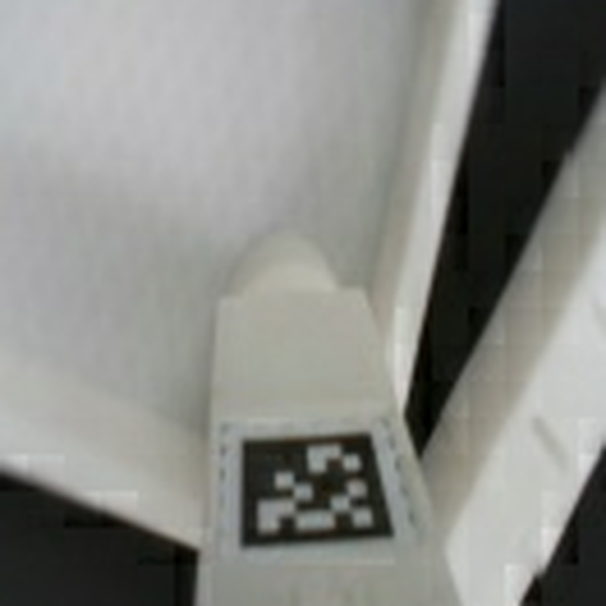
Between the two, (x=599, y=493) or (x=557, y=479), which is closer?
(x=557, y=479)

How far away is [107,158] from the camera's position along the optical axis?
0.180 m

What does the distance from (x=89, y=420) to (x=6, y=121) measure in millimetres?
46

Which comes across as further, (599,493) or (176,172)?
(599,493)

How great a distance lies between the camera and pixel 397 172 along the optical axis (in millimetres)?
186

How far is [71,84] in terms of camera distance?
177 mm

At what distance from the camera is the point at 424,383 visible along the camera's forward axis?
197 millimetres

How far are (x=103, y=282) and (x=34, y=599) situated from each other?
2.14 inches

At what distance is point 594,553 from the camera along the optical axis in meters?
0.206

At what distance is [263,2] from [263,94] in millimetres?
12

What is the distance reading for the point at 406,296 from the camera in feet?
0.627

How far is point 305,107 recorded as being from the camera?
0.182 meters

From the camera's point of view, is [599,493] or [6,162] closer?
[6,162]

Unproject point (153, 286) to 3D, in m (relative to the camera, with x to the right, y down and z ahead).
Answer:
(-0.038, -0.002, 0.186)

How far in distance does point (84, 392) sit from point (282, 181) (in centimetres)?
6.0

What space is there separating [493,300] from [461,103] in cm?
3.1

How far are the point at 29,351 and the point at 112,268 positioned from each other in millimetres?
25

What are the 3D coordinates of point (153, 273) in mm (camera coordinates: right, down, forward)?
(-38, -4, 185)

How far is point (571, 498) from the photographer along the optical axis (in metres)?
0.171

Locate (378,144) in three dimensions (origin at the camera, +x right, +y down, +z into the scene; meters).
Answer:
(0.019, -0.022, 0.185)

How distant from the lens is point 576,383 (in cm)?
16.8
